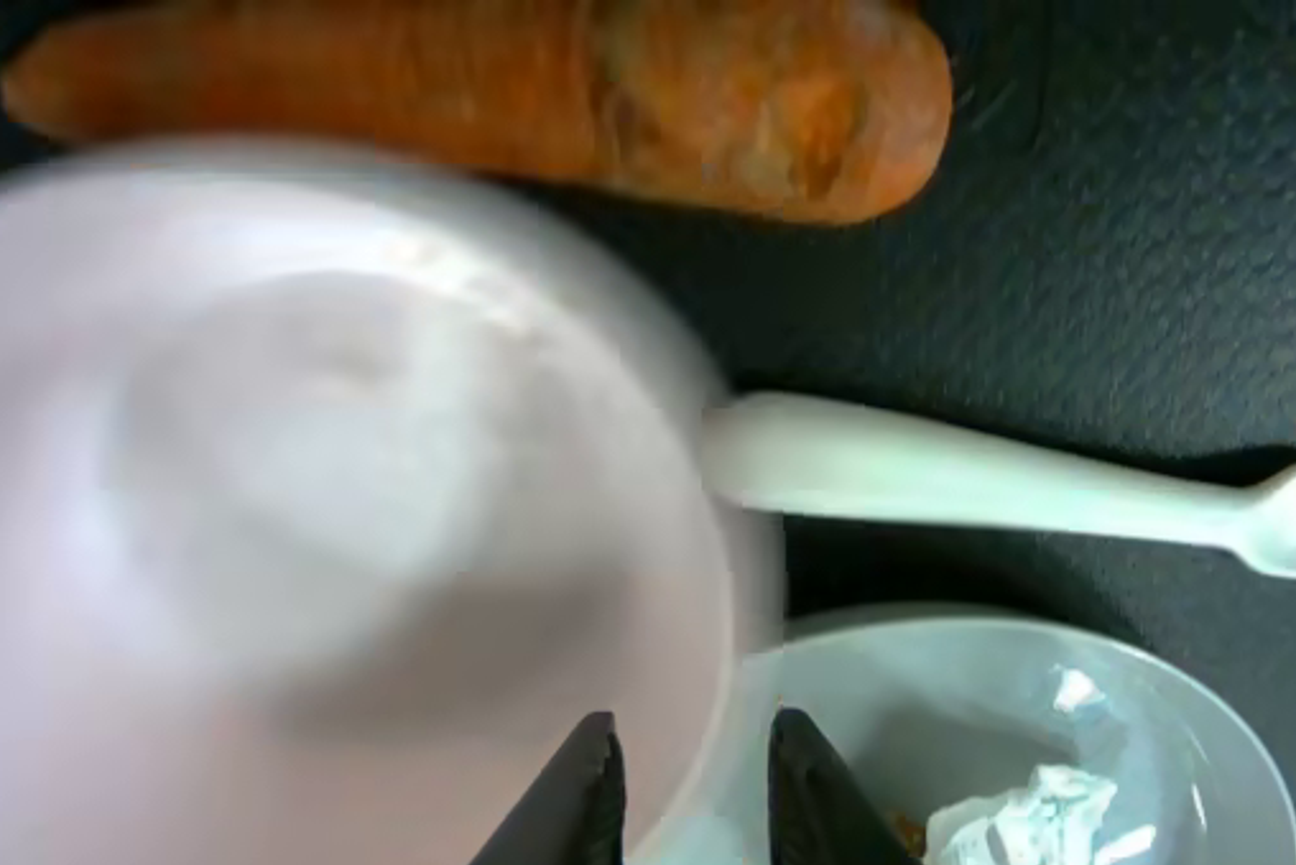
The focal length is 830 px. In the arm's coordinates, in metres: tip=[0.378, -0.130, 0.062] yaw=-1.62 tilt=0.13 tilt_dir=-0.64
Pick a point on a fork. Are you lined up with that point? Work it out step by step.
Fork: at (807, 458)
Going straight down, the gripper lands at: (677, 535)
Gap right in the picture ≈ 0.024 m
Gap up in the picture ≈ 0.012 m
Picture right, in the arm's axes = (cos(yaw), sin(yaw)) = (cos(-1.62), sin(-1.62)) = (-0.049, -0.999)
Picture up, in the arm's axes = (-sin(yaw), cos(yaw)) = (0.999, -0.049)
Move = gap right × picture right + gap up × picture up = 0.024 × (-0.049, -0.999) + 0.012 × (0.999, -0.049) = (0.011, -0.025) m
New position = tip + move = (0.378, -0.130) + (0.011, -0.025) = (0.389, -0.155) m
Length of the move = √(0.011² + (-0.025)²) = 0.027 m
Lined up (within 0.02 m)? 0.027 ≥ 0.02, so no
